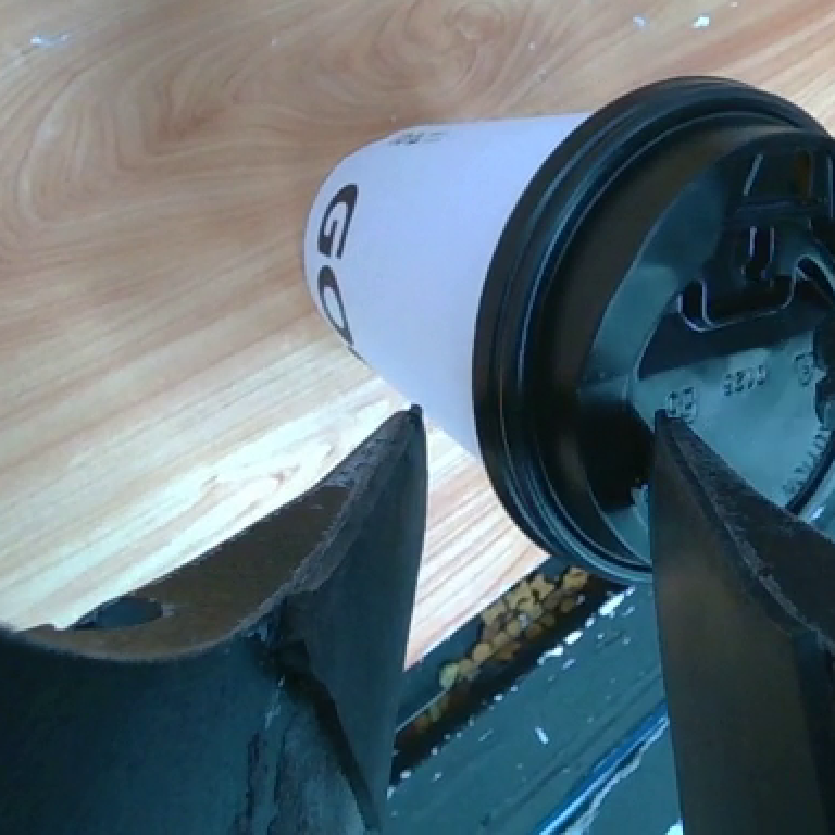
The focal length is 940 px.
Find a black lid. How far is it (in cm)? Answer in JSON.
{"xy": [703, 227], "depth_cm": 14.3}
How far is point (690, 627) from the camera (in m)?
0.10
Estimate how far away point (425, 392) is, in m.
0.18
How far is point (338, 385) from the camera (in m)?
0.25
